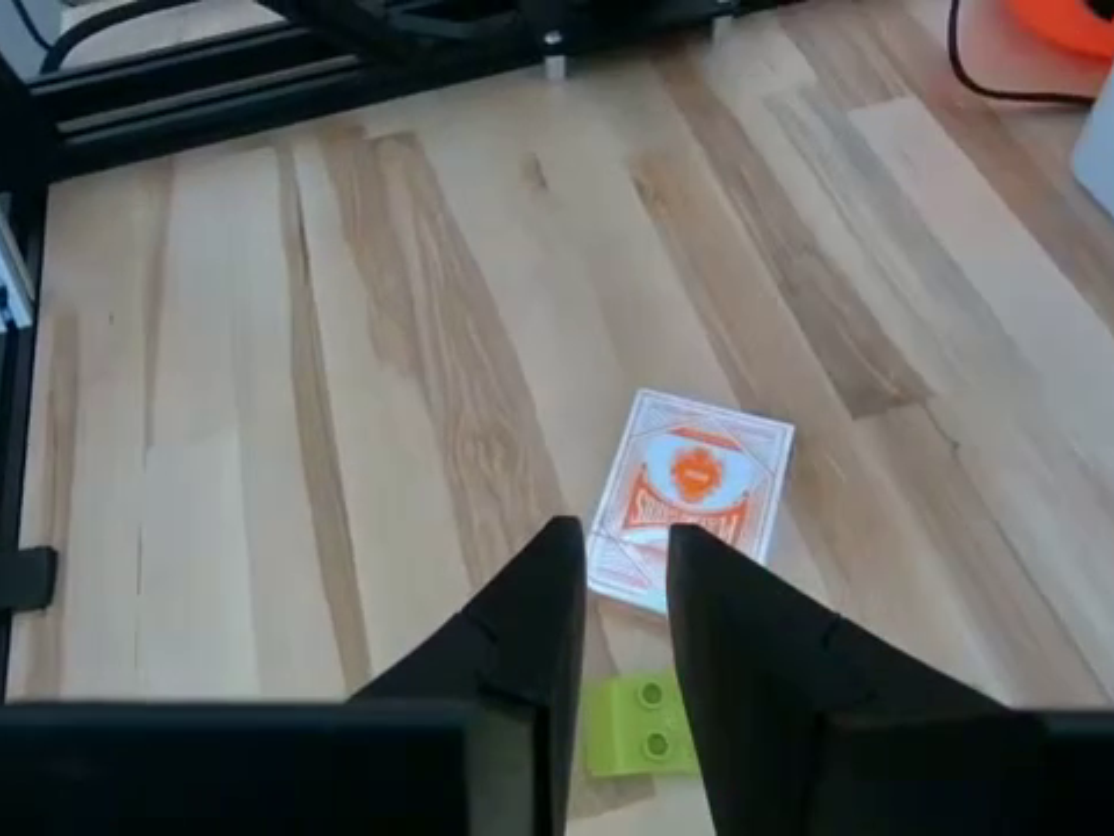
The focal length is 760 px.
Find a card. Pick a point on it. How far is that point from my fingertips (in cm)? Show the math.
Where the fingertips would meet: pixel (630, 549), depth ≈ 10.9 cm
Card: pixel (702, 453), depth ≈ 30.3 cm
Forward = object depth − fingertip depth = 30.3 − 10.9 = 19.4 cm
Right of the fingertips ≈ 4.8 cm
Down from the fingertips ≈ -0.5 cm
Straight-line distance = √(forward² + right² + down²) = √(19.4² + 4.8² + (-0.5)²) = 20.0 cm
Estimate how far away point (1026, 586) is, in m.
0.288
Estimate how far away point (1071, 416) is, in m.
0.322
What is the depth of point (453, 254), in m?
0.392
